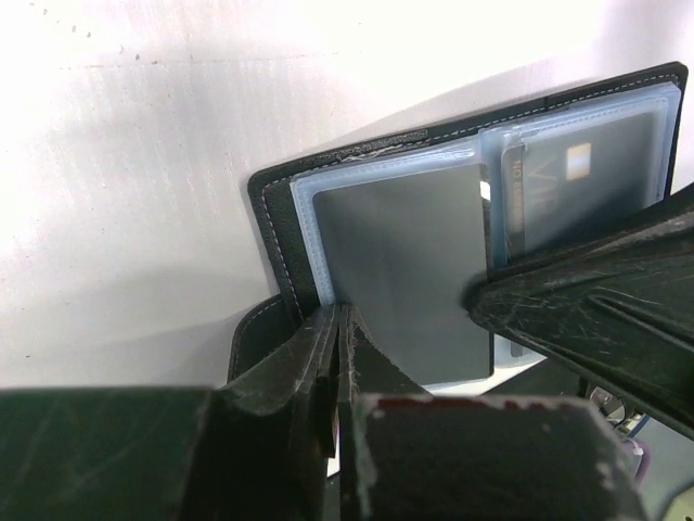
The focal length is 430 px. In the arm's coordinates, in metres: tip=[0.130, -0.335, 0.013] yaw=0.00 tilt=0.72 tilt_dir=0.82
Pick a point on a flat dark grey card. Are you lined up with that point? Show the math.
Flat dark grey card: at (400, 261)
Going straight down, the gripper lands at: (331, 304)
Gap right in the image ~ 0.018 m
Gap up in the image ~ 0.019 m
Image right, in the arm's axes = (cos(yaw), sin(yaw)) = (cos(0.00), sin(0.00)) = (1.000, 0.000)
Image up, in the arm's axes = (-sin(yaw), cos(yaw)) = (0.000, 1.000)
Move = gap right * image right + gap up * image up = 0.018 * (1.000, 0.000) + 0.019 * (0.000, 1.000) = (0.018, 0.019) m
New position = tip + move = (0.130, -0.335) + (0.018, 0.019) = (0.148, -0.316) m
Length of the move = sqrt(0.018**2 + 0.019**2) = 0.026 m
Lined up (within 0.02 m)? 0.026 >= 0.02, so no
